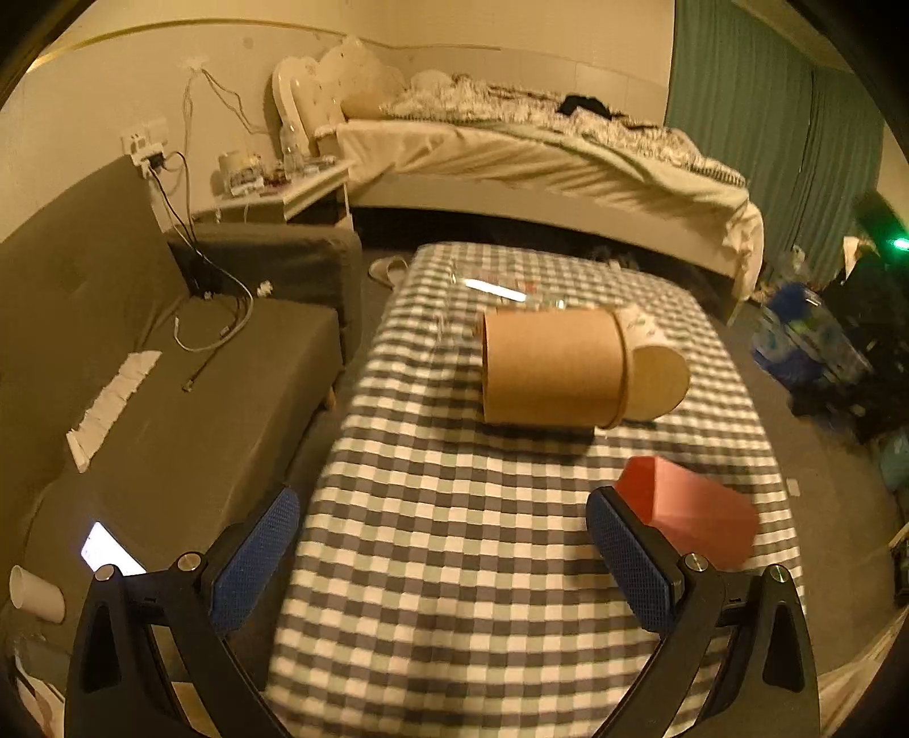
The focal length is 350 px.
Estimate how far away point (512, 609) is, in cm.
16.2
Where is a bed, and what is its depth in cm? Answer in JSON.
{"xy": [540, 153], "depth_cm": 102.0}
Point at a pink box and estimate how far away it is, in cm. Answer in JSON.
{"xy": [690, 514], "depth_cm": 13.9}
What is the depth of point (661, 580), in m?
0.06
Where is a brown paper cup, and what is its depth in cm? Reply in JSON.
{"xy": [554, 369], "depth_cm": 19.4}
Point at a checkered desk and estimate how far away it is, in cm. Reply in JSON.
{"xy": [443, 511], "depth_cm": 20.2}
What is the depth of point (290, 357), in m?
0.59
